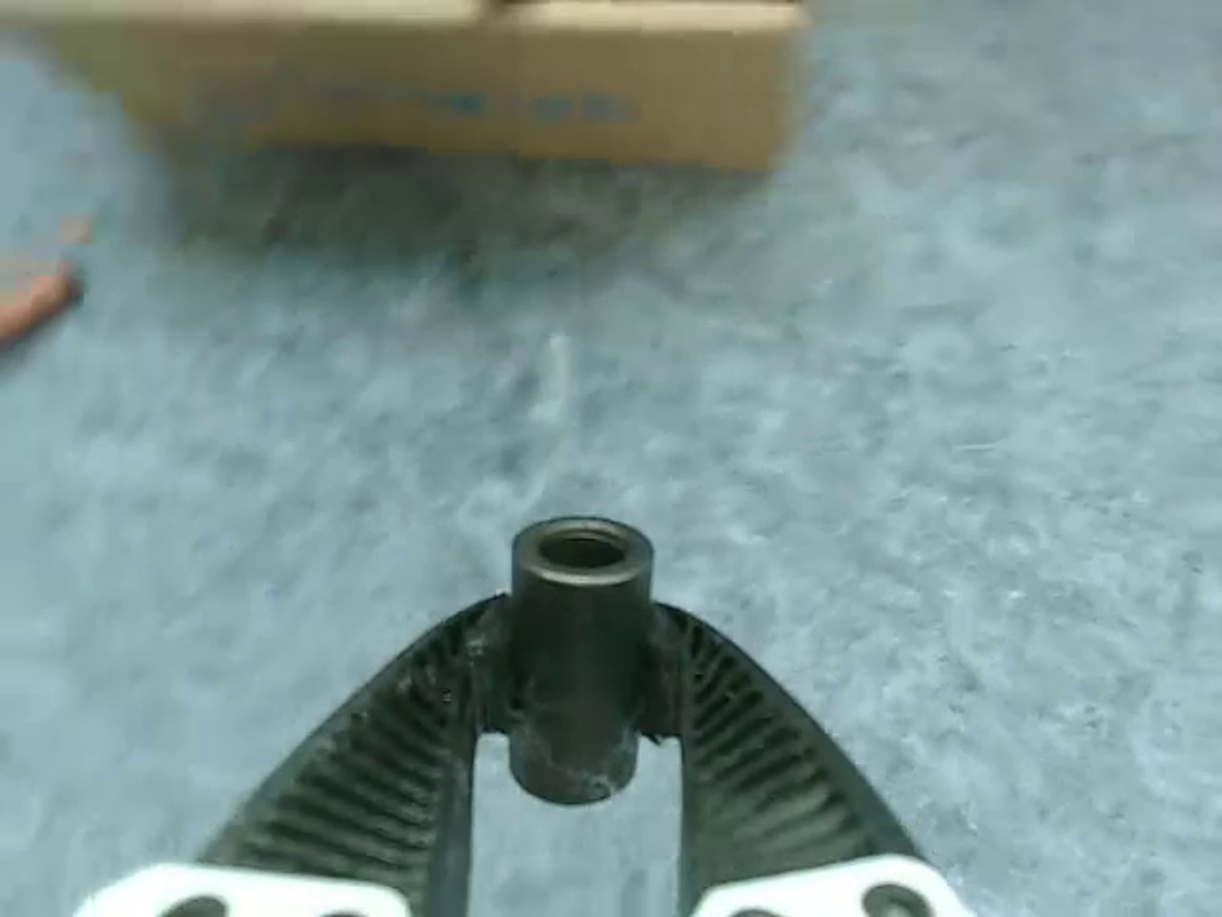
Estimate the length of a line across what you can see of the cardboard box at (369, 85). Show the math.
Real span ≈ 14.3 cm
Opposite edges: (92, 85), (799, 85)
Span in the image = 799 - 92 = 707 px
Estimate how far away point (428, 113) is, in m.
0.175
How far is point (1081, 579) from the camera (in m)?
0.172
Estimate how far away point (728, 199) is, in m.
0.188
